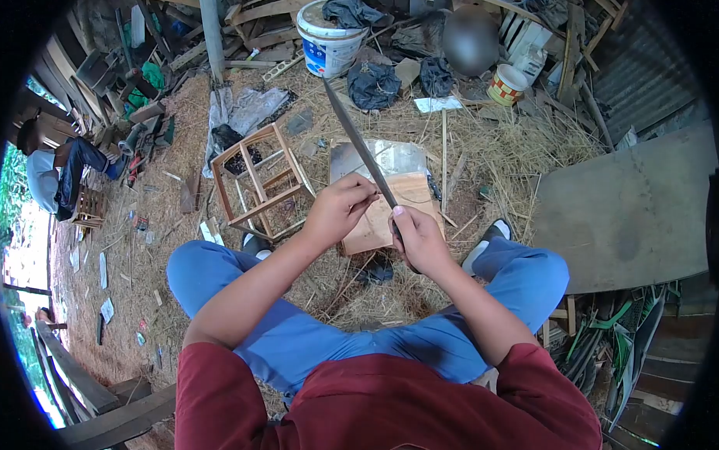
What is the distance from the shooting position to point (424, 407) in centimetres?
19.3

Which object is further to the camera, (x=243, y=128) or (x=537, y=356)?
(x=243, y=128)

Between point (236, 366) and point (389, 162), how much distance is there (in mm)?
662

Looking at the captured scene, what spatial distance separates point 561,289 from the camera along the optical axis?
0.341 metres

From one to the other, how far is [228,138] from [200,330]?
83.8 centimetres

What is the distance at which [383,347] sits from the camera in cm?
44.2

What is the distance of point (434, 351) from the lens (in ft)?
1.332

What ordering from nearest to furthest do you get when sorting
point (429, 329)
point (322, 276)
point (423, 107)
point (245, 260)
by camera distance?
point (429, 329) → point (245, 260) → point (322, 276) → point (423, 107)

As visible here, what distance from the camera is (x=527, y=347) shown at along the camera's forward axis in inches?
10.79

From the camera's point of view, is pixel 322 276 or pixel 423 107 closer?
pixel 322 276

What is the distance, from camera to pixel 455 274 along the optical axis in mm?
332

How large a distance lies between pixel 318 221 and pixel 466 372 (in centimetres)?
40.9

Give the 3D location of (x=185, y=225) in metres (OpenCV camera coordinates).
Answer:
(-0.791, 0.000, 0.873)

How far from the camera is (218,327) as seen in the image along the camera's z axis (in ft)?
0.928

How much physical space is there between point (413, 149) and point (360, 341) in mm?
595

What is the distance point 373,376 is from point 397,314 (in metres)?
0.561

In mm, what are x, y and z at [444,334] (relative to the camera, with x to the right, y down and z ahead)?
(174, 223, 429)

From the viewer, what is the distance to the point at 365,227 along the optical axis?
646 millimetres

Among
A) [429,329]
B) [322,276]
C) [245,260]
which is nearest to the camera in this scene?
[429,329]

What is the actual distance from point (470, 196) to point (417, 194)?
395 mm

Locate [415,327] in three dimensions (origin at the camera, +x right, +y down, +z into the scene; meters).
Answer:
(0.125, 0.229, 0.486)

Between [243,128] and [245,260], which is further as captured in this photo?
[243,128]

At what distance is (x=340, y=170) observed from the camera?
2.268 ft
